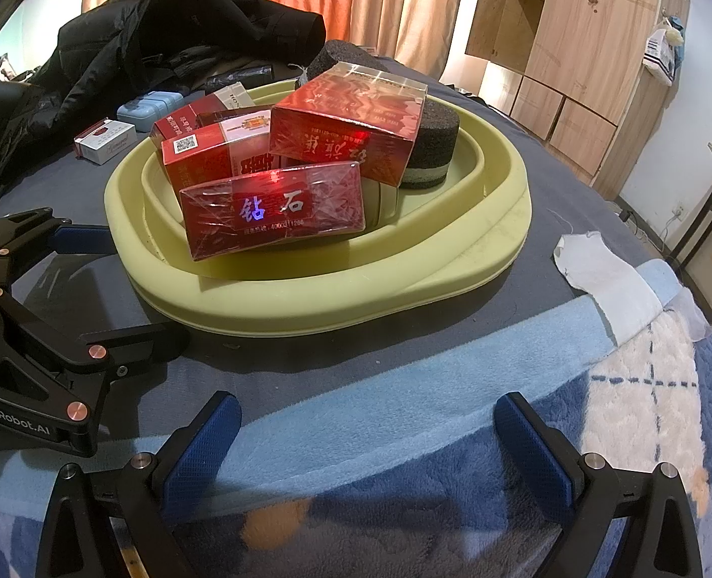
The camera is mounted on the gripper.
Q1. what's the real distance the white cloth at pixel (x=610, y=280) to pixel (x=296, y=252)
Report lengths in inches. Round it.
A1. 7 in

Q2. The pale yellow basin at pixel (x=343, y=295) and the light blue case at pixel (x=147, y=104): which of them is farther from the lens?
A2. the light blue case

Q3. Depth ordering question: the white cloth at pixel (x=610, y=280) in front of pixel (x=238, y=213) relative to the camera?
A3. no

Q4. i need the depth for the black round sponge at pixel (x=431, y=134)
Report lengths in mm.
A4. 160 mm

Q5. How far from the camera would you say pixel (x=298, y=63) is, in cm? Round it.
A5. 35 cm

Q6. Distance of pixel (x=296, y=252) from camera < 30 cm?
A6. yes

